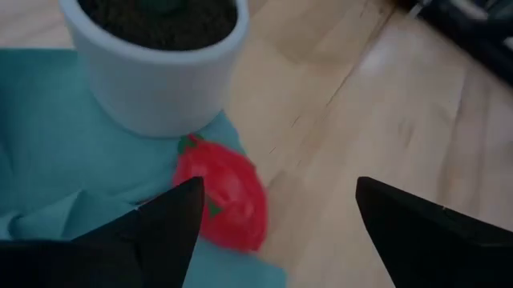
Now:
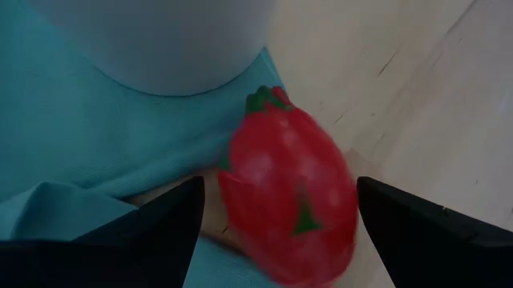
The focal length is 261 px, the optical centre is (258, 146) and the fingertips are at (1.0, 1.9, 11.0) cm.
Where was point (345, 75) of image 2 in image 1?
[273, 125]
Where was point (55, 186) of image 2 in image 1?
[90, 193]
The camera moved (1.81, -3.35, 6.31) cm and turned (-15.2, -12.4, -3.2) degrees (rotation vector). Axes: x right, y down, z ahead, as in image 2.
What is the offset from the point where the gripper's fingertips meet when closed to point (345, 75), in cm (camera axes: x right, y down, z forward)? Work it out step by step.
Same point in image 1: (273, 125)
Lens distortion: small
Without the rotation = (273, 125) rotated by (15.2, 12.4, 3.2) degrees = (338, 52)
Shift in y = 52 - 75 = -23 px
Pixels from centre = 52 - 146 = -94 px
Depth = (focal length * move down - pixels from centre * move ahead) / shift = (261 * (-3.35) - (-94) * 6.31) / (-23) = (-874.35 - (-593.14)) / (-23) = -281.21 / (-23) = 12.2 cm
Right of the camera = (x - centre x) * depth / focal length = (345 - 258) * 12.2 / 261 = 4.1 cm
Down from the camera = (y - centre y) * depth / focal length = (75 - 146) * 12.2 / 261 = -3.3 cm
From the fingertips = (right, down, depth) - fingertips = (4.1, -3.3, 12.2) - (1.0, 1.9, 11.0) = (3.1, -5.2, 1.2) cm
Would the fingertips close on that exact spot? no
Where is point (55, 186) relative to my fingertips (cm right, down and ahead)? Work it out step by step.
Same point in image 1: (90, 193)
Lens distortion: small
Without the rotation = (90, 193) rotated by (15.2, 12.4, 3.2) degrees = (162, 115)
Shift in x = 162 - 55 = 107 px
Pixels from centre = 162 - 258 = -96 px
Depth = (focal length * move right - pixels from centre * move ahead) / shift = (261 * 1.81 - (-96) * 6.31) / 107 = (472.41 - (-605.76)) / 107 = 1078.17 / 107 = 10.1 cm
Right of the camera ~ -8.0 cm
Down from the camera ~ 1.6 cm
From the fingertips = (right, down, depth) - fingertips = (-8.0, 1.6, 10.1) - (1.0, 1.9, 11.0) = (-9.0, -0.3, -0.9) cm
Would the fingertips close on that exact spot? no
